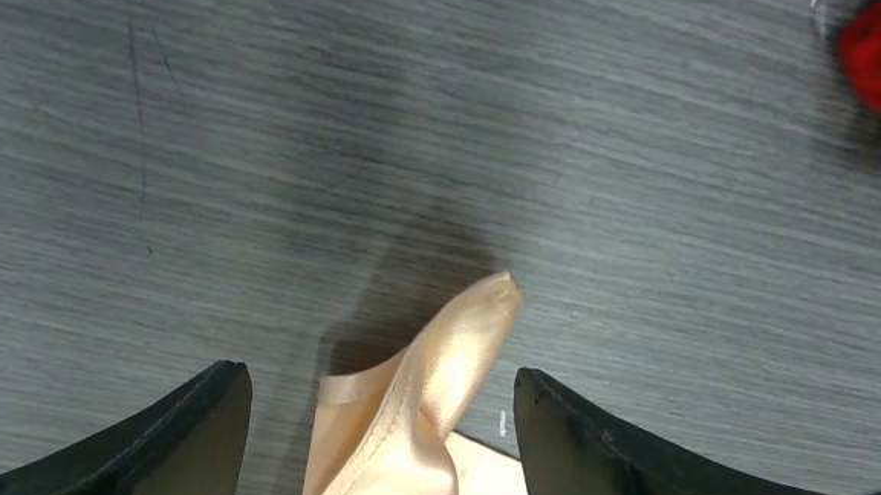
Are my fingertips within 0.3 m of the red cloth near 858,52? Return a boolean.
Answer: True
